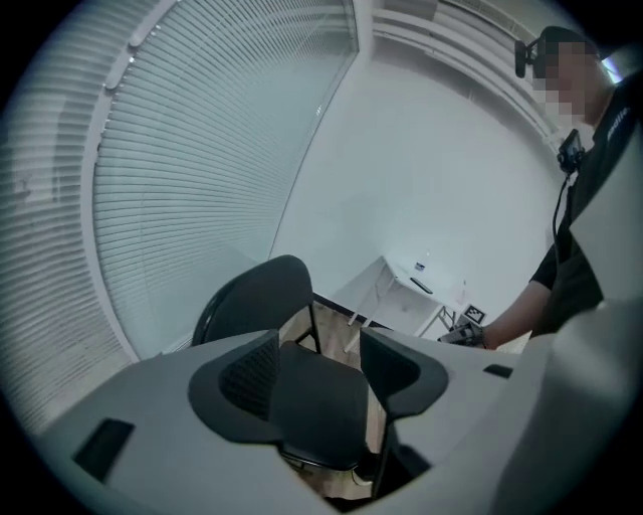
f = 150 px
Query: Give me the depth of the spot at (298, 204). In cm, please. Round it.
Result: 139 cm.
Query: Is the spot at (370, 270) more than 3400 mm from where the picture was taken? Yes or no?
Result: No.
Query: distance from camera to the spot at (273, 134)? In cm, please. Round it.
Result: 65 cm.
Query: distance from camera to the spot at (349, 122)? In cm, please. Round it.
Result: 108 cm.
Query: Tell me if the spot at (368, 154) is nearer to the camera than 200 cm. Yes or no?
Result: Yes.
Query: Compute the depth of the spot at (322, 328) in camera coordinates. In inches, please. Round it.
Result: 50 in.
